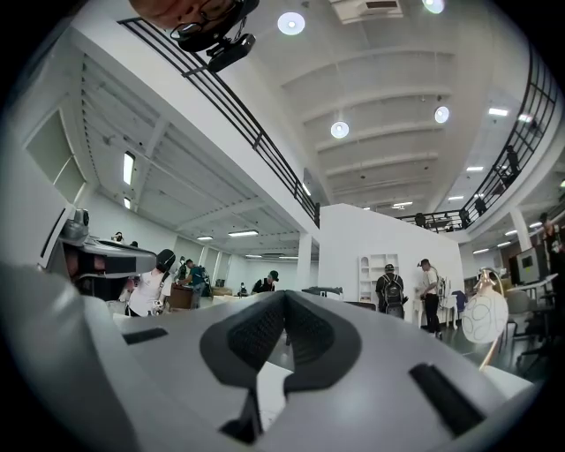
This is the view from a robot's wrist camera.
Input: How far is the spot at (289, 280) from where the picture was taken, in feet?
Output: It's roughly 22.5 feet from the lens.
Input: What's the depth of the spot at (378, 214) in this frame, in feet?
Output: I'd say 11.8 feet.
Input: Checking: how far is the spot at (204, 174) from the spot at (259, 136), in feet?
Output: I'd say 4.2 feet.
